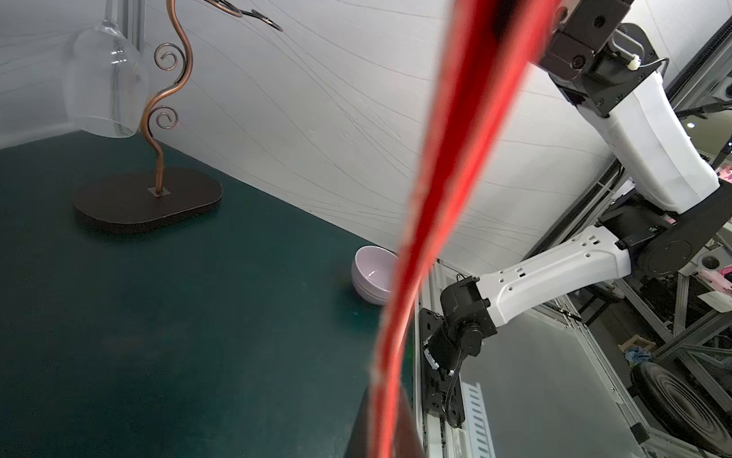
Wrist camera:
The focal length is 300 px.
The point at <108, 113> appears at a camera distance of 34.2 cm.
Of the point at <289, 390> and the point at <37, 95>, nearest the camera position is the point at <289, 390>.
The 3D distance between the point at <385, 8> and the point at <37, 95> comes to 60.5 cm.
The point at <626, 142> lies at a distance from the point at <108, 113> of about 55.8 cm.
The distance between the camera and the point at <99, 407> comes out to 30.0 cm.
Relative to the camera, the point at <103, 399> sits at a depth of 30.6 cm.
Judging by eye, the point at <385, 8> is 55.6 cm from the camera.
